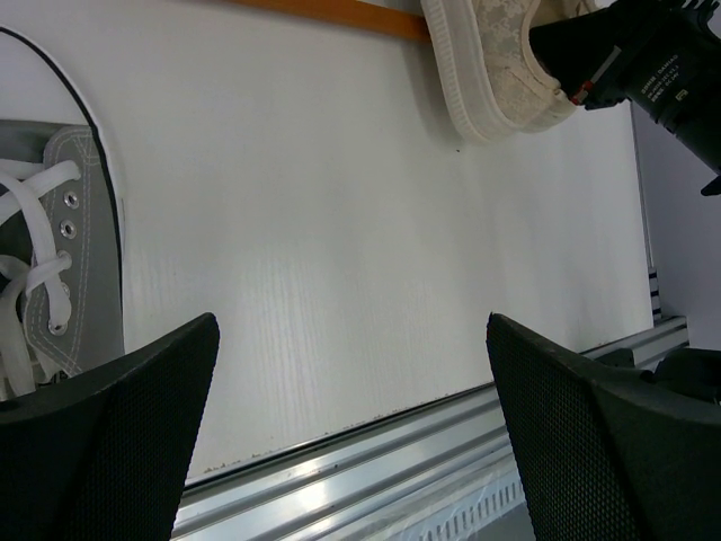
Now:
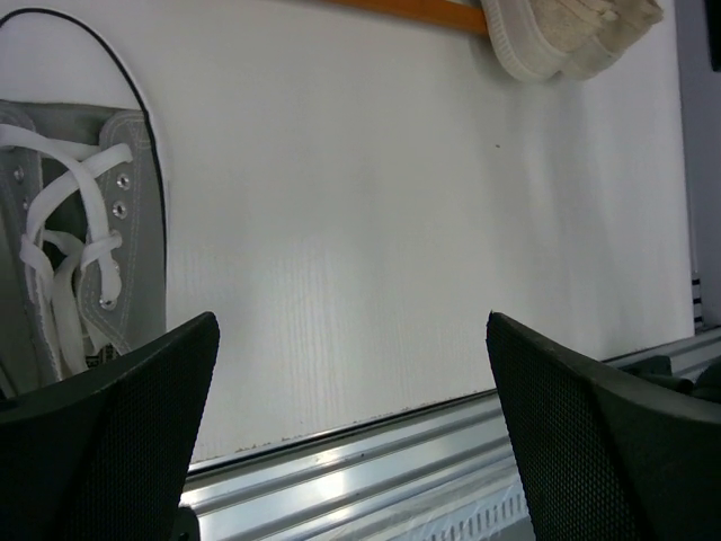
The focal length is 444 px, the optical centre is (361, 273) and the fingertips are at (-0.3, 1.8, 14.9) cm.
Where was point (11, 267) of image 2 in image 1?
out of view
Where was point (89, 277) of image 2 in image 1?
[35, 302]
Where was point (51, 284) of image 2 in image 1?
out of view
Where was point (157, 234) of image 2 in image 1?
[110, 253]
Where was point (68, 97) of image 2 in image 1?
[6, 114]
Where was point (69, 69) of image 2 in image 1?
[6, 84]
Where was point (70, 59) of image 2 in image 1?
[7, 73]
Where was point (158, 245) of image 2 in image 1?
[112, 264]
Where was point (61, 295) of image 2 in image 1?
[5, 323]
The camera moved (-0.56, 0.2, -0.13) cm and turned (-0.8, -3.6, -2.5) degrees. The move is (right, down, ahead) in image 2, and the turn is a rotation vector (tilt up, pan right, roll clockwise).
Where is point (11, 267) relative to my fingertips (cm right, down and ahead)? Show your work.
In image 1: out of view, so can't triangulate
Depth by eye ≈ 22.6 cm
Right of the camera ≈ -18.1 cm
Down from the camera ≈ -0.3 cm
Offset = (right, down, depth) - fingertips = (-18.1, -0.3, 22.6) - (-0.3, 1.8, 14.9) = (-17.8, -2.1, 7.7) cm
If I closed now, would that point be between the fingertips? no
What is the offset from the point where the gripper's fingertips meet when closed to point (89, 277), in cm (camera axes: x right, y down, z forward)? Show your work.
In image 1: (35, 302)
Lens distortion: small, but the shift is too small to rely on once the turn is undone
Depth by eye ≈ 19.7 cm
Right of the camera = (x - centre x) · depth / focal length = (89 - 361) · 19.7 / 444 = -12.1 cm
Down from the camera = (y - centre y) · depth / focal length = (277 - 273) · 19.7 / 444 = 0.2 cm
Offset = (right, down, depth) - fingertips = (-12.1, 0.2, 19.7) - (-0.3, 1.8, 14.9) = (-11.8, -1.6, 4.8) cm
If I closed now, would that point be between the fingertips? no
